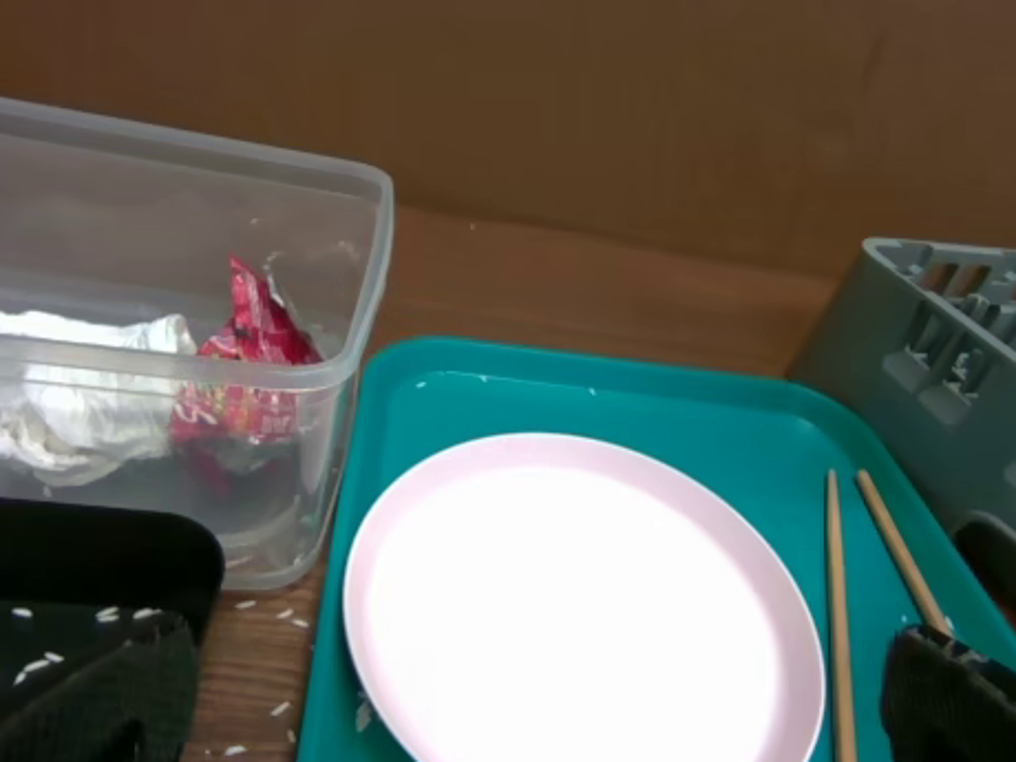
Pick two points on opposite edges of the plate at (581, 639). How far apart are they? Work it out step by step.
Physical size ≈ 18.4 cm
Opposite edges: (345, 614), (809, 614)
Size in pixels = 809 - 345 = 464 px
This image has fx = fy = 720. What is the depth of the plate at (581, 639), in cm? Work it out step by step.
Distance = focal length × physical size / size in pixels = 720 × 18.4 / 464 = 28.6 cm
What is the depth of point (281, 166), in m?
0.34
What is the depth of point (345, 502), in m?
0.31
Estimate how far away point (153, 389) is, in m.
0.22
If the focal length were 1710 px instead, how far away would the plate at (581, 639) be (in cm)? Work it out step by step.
Distance = focal length × physical size / size in pixels = 1710 × 18.4 / 464 = 67.8 cm
